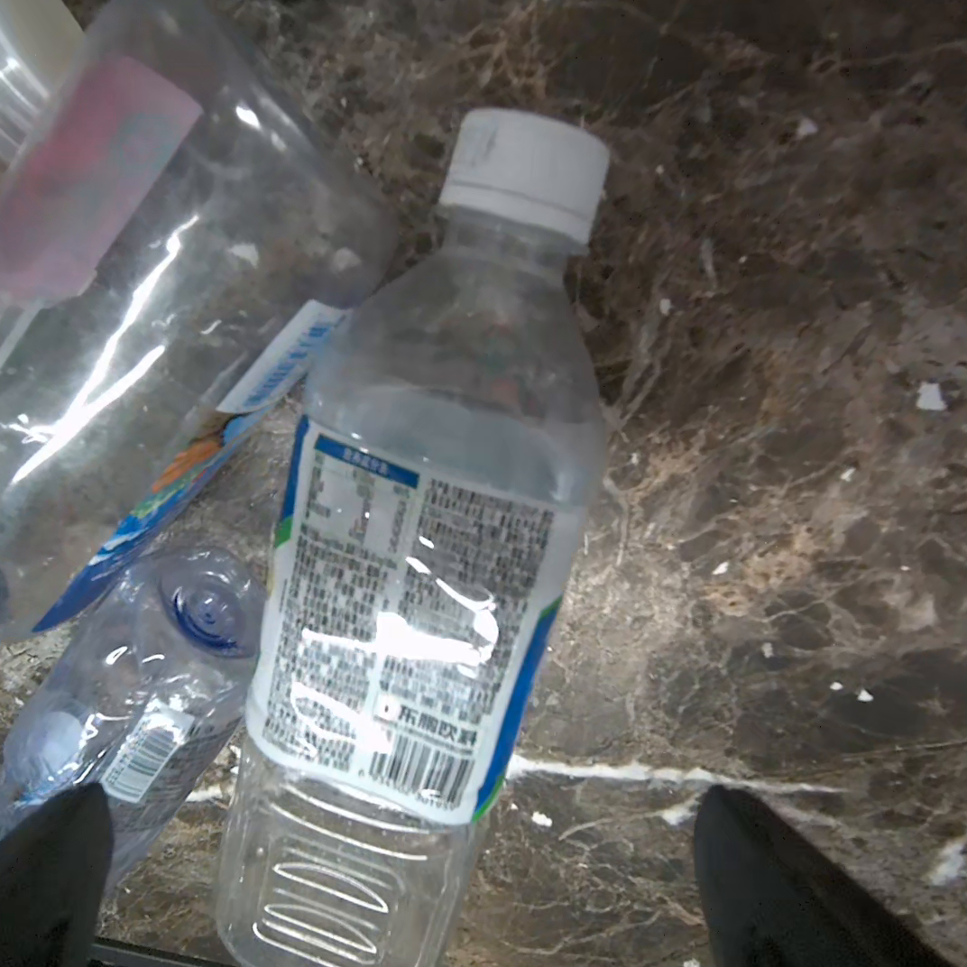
Should the TCP slide left or right to align with the white-capped bottle located at (449, 433)?
=> right
Should the TCP slide left or right to align with the white cap located at (528, 167)?
=> right
Should the TCP slide left or right to align with the blue-labelled bottle located at (179, 242)?
=> left
how much up/down does the arm need to go, in the end effector's frame, to face the white-capped bottle located at (449, 433) straight on
(Unit: centimetres) Roughly is fine.
=> up: 5
